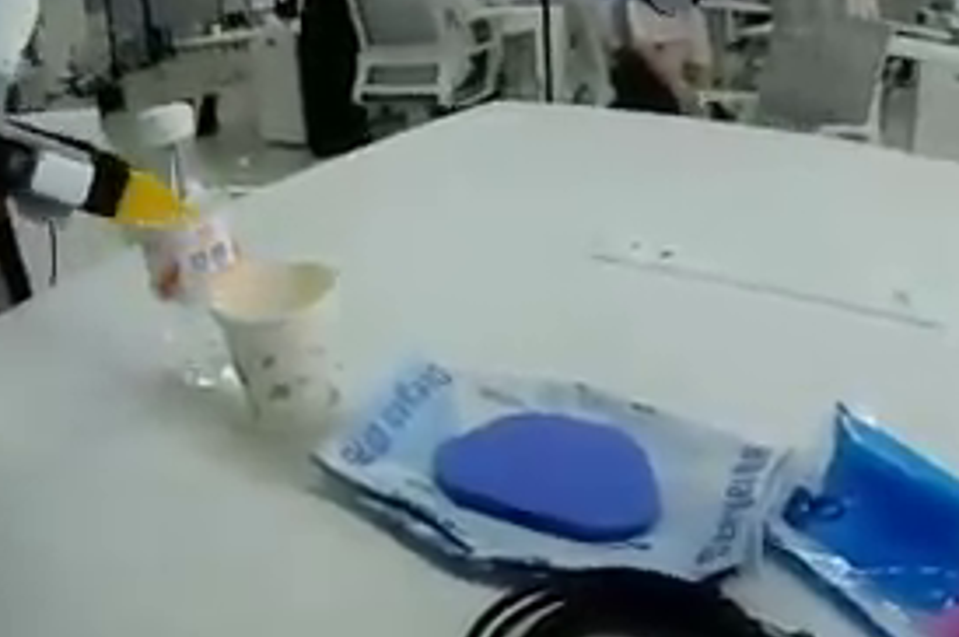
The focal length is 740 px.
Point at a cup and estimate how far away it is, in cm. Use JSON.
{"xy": [285, 376], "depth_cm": 37.4}
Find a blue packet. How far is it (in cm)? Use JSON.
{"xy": [939, 561], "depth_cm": 26.9}
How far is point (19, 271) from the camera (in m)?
0.829
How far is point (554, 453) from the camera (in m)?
0.360
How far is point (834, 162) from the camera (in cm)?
86.8
